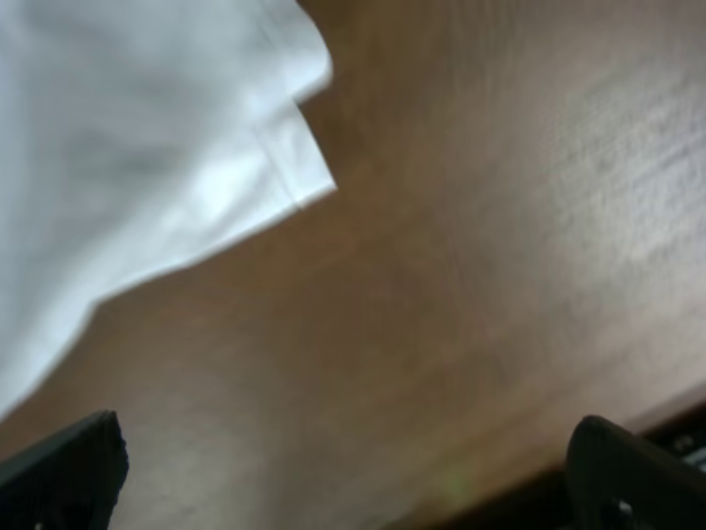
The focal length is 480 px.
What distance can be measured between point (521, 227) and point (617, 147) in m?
0.054

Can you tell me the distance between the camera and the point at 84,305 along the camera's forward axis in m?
0.238

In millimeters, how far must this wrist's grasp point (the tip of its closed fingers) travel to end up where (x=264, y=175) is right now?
146

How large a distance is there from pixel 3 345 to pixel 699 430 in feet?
1.318

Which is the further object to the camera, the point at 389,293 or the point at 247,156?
the point at 389,293

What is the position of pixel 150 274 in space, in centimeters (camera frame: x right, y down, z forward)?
(-10.0, 0.5, 23.3)

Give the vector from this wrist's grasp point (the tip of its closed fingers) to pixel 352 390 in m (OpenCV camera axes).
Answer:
(0.001, 0.037, 0.177)

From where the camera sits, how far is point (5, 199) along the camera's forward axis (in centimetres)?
21.3

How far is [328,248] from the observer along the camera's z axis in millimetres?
232

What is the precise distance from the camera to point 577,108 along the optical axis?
21.0 cm

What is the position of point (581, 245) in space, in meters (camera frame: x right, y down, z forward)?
(0.114, -0.010, 0.239)

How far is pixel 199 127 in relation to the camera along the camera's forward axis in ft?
0.668

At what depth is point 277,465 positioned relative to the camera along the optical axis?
11.59 inches

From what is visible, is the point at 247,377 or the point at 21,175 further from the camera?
the point at 247,377

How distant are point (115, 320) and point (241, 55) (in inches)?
5.77

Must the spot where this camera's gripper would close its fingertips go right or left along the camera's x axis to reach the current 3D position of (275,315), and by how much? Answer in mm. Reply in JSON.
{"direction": "left", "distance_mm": 38}

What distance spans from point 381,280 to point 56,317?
16.7cm

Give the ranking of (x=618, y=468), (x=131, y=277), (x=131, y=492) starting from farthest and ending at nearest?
1. (x=131, y=492)
2. (x=131, y=277)
3. (x=618, y=468)

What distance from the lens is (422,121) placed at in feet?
0.683

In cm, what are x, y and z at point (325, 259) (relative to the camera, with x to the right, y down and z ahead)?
(-1.3, -0.3, 23.5)

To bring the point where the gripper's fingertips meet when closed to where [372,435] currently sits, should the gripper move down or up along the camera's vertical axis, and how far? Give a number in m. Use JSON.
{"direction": "down", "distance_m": 0.068}

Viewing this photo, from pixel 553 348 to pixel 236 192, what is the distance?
0.190 m

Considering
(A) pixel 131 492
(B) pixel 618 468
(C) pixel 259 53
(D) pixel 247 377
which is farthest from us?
(A) pixel 131 492

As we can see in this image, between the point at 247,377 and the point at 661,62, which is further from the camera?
the point at 247,377

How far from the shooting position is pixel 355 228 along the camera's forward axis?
22.8 cm

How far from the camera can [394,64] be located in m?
0.197

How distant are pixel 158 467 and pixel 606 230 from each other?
288 mm
